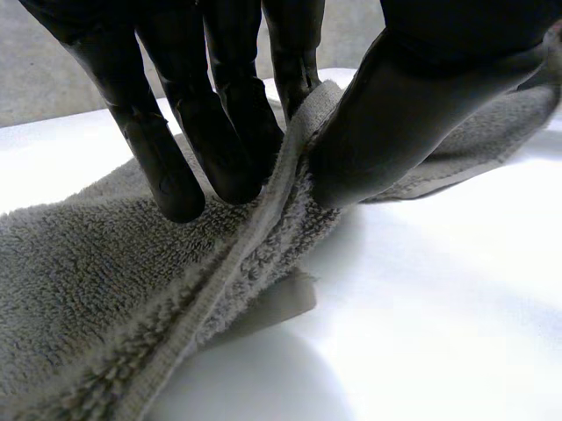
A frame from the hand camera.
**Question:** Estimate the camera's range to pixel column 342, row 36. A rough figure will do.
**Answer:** The camera is 98 cm from pixel column 342, row 36.

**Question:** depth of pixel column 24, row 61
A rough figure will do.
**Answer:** Depth: 54 cm.

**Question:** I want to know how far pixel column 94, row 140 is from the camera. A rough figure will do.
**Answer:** Roughly 49 cm from the viewpoint.

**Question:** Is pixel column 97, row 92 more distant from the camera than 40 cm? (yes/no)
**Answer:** yes

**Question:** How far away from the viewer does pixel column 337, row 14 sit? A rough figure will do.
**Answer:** Maybe 94 cm.

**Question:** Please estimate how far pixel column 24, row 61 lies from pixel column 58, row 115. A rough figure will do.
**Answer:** roughly 9 cm

